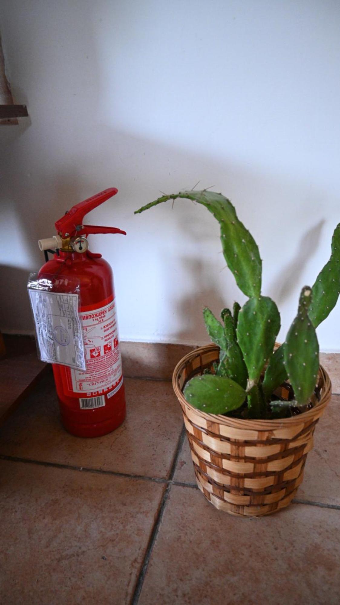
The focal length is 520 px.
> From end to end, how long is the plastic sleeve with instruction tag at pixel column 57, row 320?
Roughly 13.3 centimeters
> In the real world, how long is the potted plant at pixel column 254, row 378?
Roughly 37.5 centimeters
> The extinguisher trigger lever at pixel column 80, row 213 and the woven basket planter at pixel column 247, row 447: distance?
Roughly 37.5 centimeters
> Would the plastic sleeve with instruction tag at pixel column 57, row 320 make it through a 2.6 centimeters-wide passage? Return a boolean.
False
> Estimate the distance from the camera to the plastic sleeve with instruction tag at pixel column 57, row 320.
Roughly 74.0 centimeters
